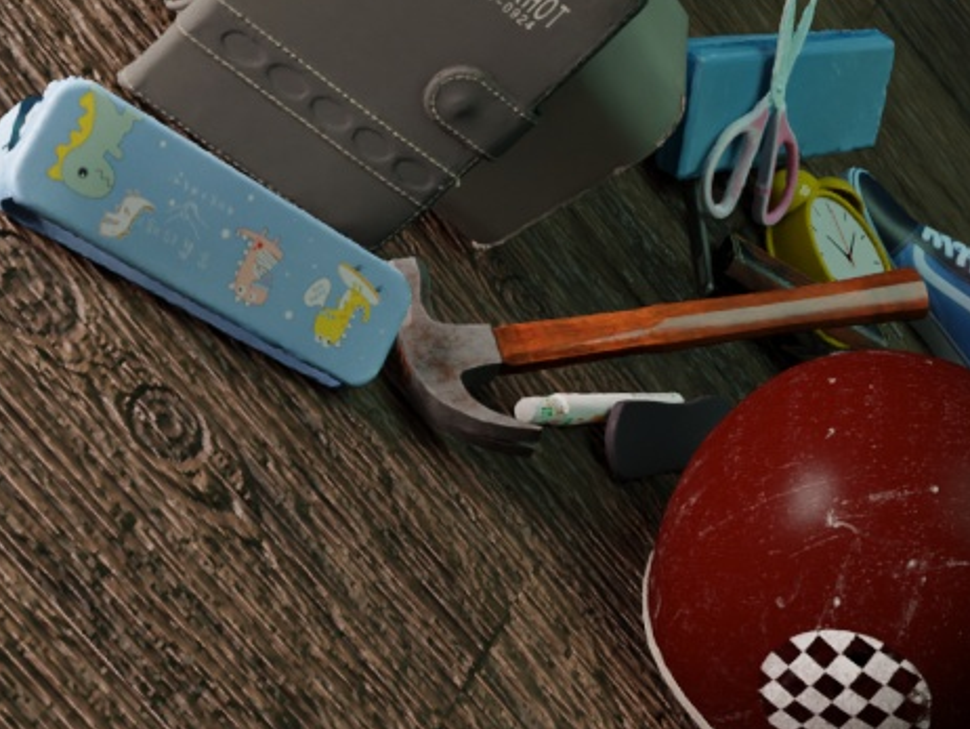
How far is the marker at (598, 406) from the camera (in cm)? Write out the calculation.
Edges: (514, 404), (681, 403)
Real span parallel to the image plane ≈ 9.4 cm
Apparent span = √((681 − 514)² + (404 − 403)²) = 167 px
Focal length ≈ 1930 px
Distance = focal length × real span / apparent span = 1930 × 9.4 / 167 = 108.6 cm
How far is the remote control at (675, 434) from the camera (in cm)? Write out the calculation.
Edges: (604, 418), (728, 413)
Real span parallel to the image plane ≈ 7.2 cm
Apparent span = √((728 − 604)² + (418 − 413)²) = 124 px
Distance = focal length × real span / apparent span = 1930 × 7.2 / 124 = 112.1 cm
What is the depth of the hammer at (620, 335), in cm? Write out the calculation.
Edges: (409, 304), (924, 314)
Real span parallel to the image plane ≈ 27.3 cm
Apparent span = √((924 − 409)² + (314 − 304)²) = 515 px
Distance = focal length × real span / apparent span = 1930 × 27.3 / 515 = 102.3 cm
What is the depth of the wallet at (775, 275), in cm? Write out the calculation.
Edges: (728, 236), (874, 347)
Real span parallel to the image plane ≈ 12.3 cm
Apparent span = √((874 − 728)² + (347 − 236)²) = 183 px
Distance = focal length × real span / apparent span = 1930 × 12.3 / 183 = 129.7 cm
